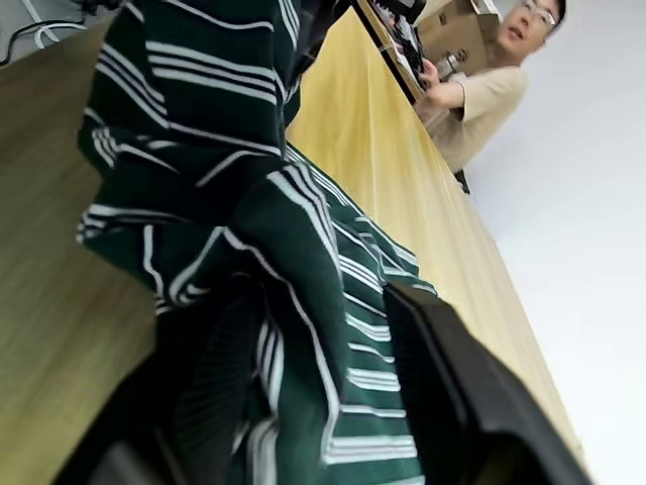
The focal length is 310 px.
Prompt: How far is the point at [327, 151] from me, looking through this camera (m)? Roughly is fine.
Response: 0.31

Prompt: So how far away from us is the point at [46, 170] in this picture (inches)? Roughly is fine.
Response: 5

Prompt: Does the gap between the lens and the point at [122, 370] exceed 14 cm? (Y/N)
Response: N

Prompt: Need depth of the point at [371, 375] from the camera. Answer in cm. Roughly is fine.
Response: 18

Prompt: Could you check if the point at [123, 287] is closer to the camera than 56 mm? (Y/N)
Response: N

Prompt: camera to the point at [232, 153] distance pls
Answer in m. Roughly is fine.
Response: 0.11

